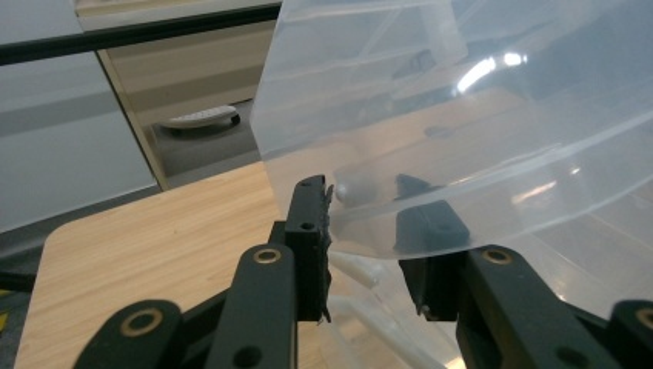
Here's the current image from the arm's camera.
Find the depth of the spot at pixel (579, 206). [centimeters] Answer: 7.6 cm
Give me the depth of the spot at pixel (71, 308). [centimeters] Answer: 31.6 cm
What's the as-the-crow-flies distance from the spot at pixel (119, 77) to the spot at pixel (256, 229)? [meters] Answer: 1.106 m
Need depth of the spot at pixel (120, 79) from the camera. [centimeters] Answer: 117.5 cm
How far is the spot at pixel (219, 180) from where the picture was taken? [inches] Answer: 18.5 in
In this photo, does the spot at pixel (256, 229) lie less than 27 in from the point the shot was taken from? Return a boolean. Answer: true
